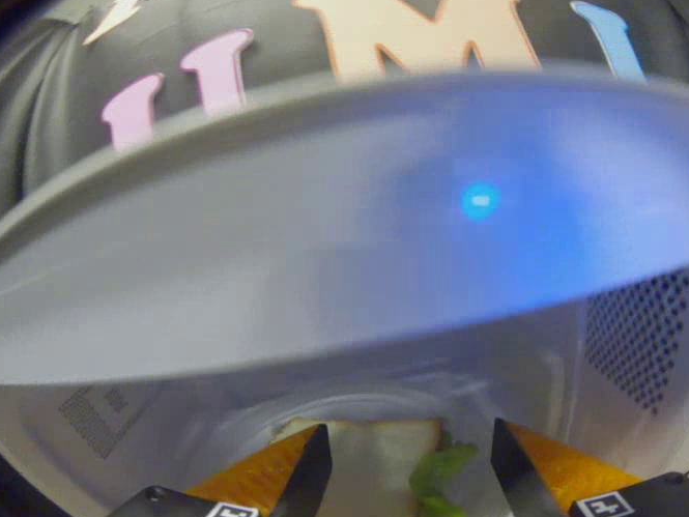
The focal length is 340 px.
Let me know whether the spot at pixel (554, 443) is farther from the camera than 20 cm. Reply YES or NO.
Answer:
NO.
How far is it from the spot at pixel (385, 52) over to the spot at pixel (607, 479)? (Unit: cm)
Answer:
51.9
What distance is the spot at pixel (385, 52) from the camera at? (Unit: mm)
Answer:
377
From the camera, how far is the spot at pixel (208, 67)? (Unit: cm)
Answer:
38.5
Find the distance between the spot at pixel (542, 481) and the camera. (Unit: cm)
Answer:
6.7
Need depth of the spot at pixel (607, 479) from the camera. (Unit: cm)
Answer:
5.5
